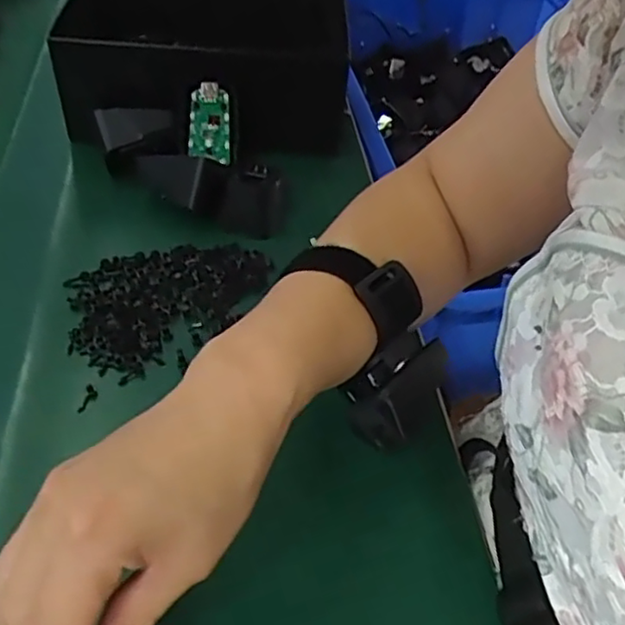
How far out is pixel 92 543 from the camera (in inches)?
8.09

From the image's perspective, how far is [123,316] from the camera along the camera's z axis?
411 mm

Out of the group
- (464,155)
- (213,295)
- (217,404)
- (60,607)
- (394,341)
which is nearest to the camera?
(60,607)

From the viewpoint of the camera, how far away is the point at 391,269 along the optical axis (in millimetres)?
315

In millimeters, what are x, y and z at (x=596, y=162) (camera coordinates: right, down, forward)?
(104, -55, 237)

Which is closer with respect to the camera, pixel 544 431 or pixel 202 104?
pixel 544 431

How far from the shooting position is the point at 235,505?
236 mm

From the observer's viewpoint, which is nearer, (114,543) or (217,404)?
(114,543)

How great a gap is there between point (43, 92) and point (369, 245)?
44.7cm

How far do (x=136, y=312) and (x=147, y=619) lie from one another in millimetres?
217

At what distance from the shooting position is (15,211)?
870mm

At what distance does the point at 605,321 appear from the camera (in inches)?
7.69

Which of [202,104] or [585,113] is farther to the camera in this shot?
[202,104]

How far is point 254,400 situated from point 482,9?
826 mm

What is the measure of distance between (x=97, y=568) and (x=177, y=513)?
30 millimetres

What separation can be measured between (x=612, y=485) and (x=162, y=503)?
14.0 centimetres

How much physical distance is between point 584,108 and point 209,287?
10.12 inches

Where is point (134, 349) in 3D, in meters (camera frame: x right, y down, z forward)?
(-0.109, 0.022, 0.398)

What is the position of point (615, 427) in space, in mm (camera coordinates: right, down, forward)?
(87, 33, 186)

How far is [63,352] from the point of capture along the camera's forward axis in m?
0.39

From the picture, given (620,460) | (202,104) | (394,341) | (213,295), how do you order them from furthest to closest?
(202,104) > (213,295) > (394,341) > (620,460)

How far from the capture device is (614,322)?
0.20 metres

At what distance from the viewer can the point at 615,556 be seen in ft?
0.59
